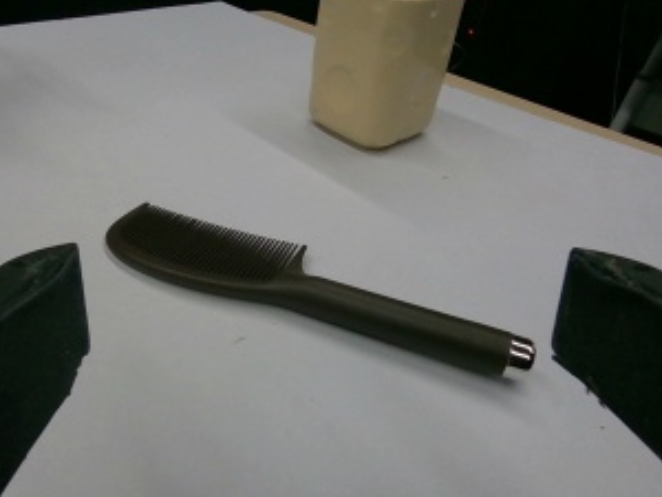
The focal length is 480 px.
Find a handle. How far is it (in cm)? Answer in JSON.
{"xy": [482, 347], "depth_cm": 19.8}
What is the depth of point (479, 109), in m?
0.447
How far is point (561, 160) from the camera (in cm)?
37.4
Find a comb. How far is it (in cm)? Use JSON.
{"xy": [228, 261], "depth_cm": 24.1}
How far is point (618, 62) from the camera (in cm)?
145.5
